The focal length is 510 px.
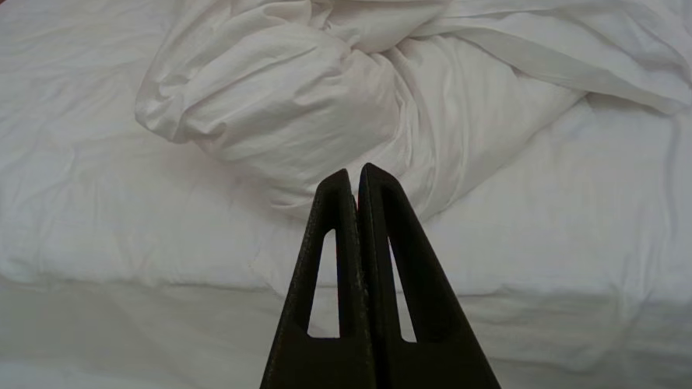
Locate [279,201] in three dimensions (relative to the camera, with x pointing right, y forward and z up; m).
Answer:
(-0.054, 0.409, -0.006)

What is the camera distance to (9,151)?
21.10 inches

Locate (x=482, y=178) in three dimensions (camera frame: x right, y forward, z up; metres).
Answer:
(0.125, 0.479, 0.014)

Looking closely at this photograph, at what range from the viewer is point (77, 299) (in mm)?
482

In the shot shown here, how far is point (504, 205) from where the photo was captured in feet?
1.55

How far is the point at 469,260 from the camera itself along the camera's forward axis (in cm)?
45.2

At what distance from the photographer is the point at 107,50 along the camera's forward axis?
27.91 inches

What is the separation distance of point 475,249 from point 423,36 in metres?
0.21

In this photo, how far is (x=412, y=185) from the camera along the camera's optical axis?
16.81 inches

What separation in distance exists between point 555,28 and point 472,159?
16.1 centimetres

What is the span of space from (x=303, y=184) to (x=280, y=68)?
0.09m

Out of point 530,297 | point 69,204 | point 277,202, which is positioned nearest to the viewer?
point 277,202

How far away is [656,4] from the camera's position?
0.51 metres

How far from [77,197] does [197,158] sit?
0.12 meters

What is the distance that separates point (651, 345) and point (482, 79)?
0.907ft

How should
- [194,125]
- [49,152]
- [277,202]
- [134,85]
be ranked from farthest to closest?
[134,85] > [49,152] > [277,202] > [194,125]

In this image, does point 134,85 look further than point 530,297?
Yes

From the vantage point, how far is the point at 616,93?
538mm

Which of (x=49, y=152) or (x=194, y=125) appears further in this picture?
(x=49, y=152)

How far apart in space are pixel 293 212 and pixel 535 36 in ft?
0.93

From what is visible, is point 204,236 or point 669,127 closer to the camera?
point 204,236

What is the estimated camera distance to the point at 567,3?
0.49 meters

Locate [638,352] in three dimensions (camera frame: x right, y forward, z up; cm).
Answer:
(25.7, 46.2, -14.0)
